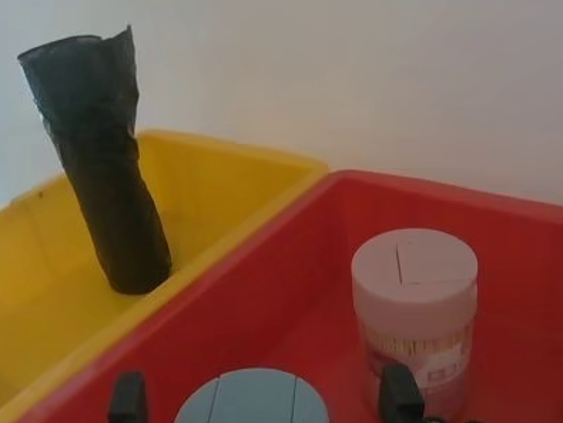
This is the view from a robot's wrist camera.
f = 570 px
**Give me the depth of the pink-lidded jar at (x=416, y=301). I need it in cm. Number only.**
21.4

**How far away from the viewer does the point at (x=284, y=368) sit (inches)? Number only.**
11.7

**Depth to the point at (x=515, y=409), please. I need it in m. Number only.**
0.260

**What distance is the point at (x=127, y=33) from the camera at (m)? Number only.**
0.312

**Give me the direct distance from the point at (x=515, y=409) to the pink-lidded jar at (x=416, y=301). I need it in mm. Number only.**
93

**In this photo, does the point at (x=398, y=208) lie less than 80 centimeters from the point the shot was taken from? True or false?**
true

